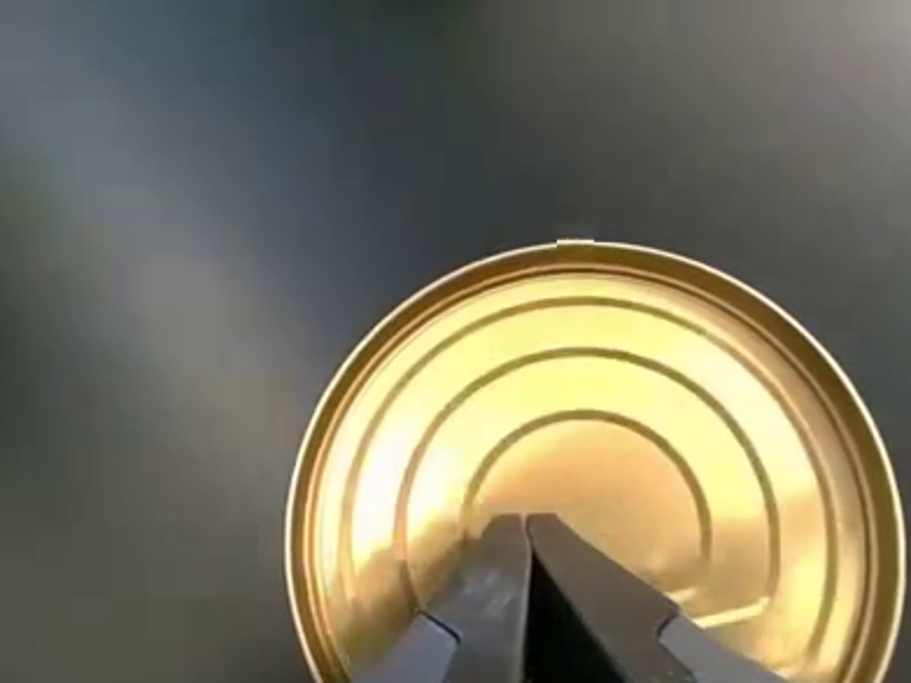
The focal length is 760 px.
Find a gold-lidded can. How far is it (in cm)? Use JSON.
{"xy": [588, 385], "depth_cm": 10.9}
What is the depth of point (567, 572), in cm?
8.6
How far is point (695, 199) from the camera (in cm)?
12.8
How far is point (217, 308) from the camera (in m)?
0.13
